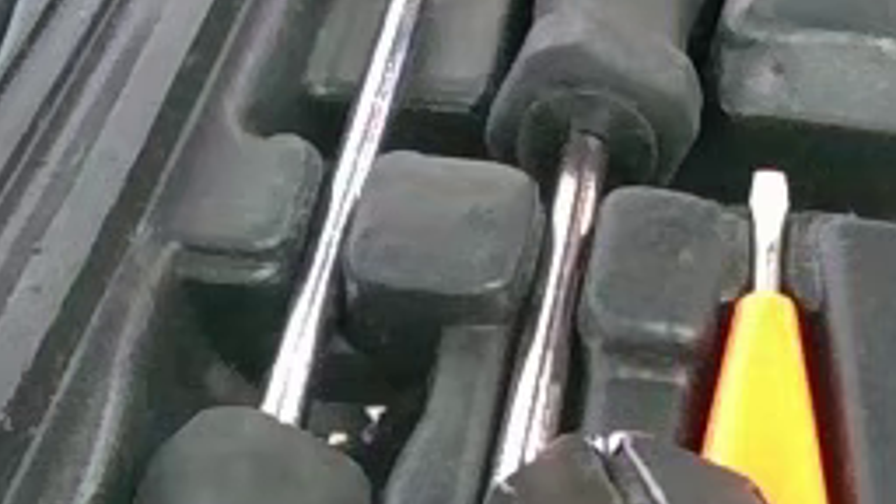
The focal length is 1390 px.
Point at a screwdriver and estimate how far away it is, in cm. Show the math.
Pixel: (593, 110)
Endpoints: (499, 92), (693, 136)
Apparent span = √((693 - 499)² + (136 - 92)²) = 199 px
Real span ≈ 2.1 cm
Distance from the camera = focal length × real span / apparent span = 1390 × 2.1 / 199 = 14.7 cm
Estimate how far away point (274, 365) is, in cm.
12.6
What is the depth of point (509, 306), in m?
0.13
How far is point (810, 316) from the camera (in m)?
0.13
